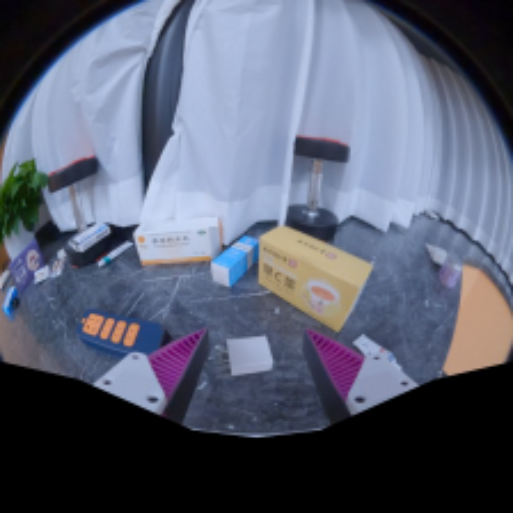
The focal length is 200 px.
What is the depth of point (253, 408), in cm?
18.1
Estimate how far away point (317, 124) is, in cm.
46.1
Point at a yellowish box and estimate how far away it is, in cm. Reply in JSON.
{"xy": [317, 275], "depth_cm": 26.6}
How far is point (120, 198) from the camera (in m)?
0.378
